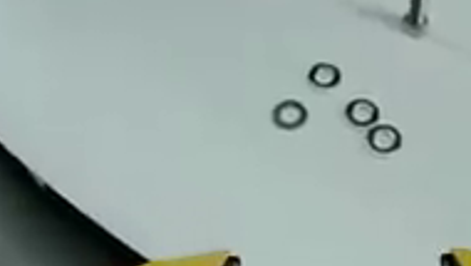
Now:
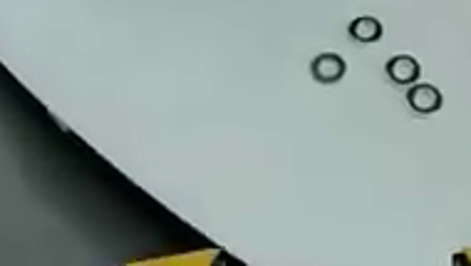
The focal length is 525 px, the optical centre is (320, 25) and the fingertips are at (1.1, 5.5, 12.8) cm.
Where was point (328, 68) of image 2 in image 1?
[290, 115]
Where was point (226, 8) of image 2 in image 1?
[189, 61]
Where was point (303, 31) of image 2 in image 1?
[263, 80]
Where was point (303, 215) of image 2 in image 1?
[274, 257]
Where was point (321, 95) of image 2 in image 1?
[283, 142]
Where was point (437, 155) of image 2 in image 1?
[400, 191]
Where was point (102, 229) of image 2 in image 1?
out of view
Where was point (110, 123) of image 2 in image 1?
[80, 174]
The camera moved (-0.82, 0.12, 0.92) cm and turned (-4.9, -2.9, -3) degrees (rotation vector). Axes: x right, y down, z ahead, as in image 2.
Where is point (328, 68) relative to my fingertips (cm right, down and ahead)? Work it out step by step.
In image 1: (290, 115)
Lens distortion: small
Corrected for the turn = (290, 115) rotated by (4.9, 2.9, 3) degrees = (313, 68)
Disparity in x = 313 - 328 = -15 px
Pixels from centre = 313 - 320 = -7 px
Depth = (focal length × move right - pixels from centre × move ahead) / disparity = (525 × (-0.82) - (-7) × 0.92) / (-15) = (-430.5 - (-6.44)) / (-15) = -424.06 / (-15) = 28.3 cm
Right of the camera = (x - centre x) × depth / focal length = (328 - 320) × 28.3 / 525 = 0.4 cm
Down from the camera = (y - centre y) × depth / focal length = (68 - 25) × 28.3 / 525 = 2.3 cm
From the fingertips = (right, down, depth) - fingertips = (0.4, 2.3, 28.3) - (1.1, 5.5, 12.8) = (-0.7, -3.2, 15.5) cm
Would the fingertips close on that exact spot? no
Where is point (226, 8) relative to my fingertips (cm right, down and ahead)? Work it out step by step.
In image 1: (189, 61)
Lens distortion: small
Corrected for the turn = (189, 61) rotated by (4.9, 2.9, 3) degrees = (217, 10)
Disparity in x = 217 - 226 = -9 px, too small to triangulate
Depth ≈ 31.5 cm
Right of the camera = (x - centre x) × depth / focal length = (226 - 320) × 31.5 / 525 = -5.6 cm
Down from the camera = (y - centre y) × depth / focal length = (8 - 25) × 31.5 / 525 = -1.0 cm
From the fingertips = (right, down, depth) - fingertips = (-5.6, -1.0, 31.5) - (1.1, 5.5, 12.8) = (-6.7, -6.5, 18.7) cm
Would the fingertips close on that exact spot? no
